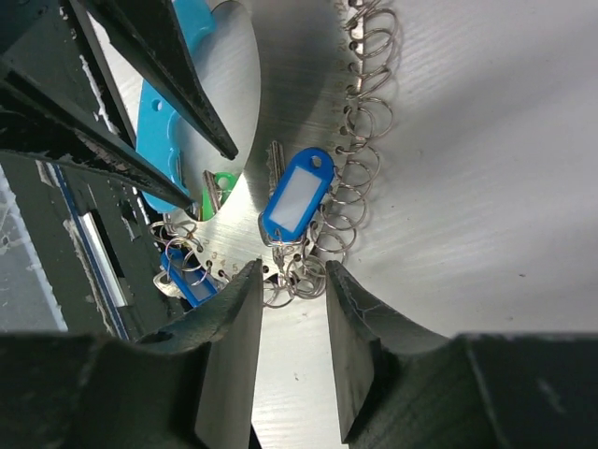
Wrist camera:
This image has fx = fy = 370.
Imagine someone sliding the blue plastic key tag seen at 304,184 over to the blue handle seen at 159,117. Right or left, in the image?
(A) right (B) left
(B) left
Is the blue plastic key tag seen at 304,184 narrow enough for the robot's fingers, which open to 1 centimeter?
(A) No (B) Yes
(A) No
